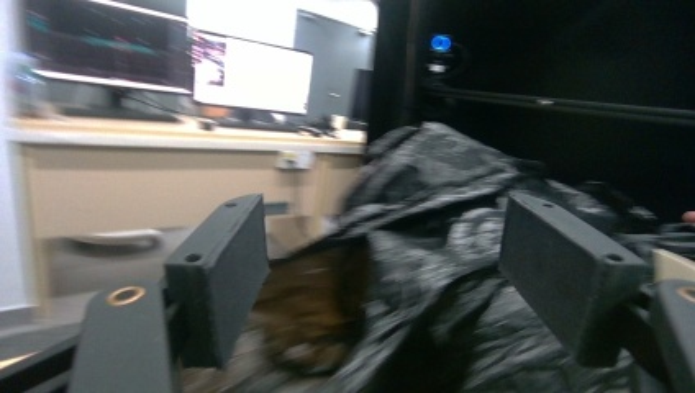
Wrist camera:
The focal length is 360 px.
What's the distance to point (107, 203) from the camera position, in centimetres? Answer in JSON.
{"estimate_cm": 136}
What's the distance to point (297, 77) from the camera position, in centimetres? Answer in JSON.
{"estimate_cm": 203}
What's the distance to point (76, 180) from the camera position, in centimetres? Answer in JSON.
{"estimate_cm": 128}
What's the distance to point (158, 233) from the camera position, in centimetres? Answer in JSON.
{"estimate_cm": 206}
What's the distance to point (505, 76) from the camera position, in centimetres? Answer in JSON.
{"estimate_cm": 140}
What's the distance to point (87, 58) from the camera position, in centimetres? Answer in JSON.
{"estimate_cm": 149}
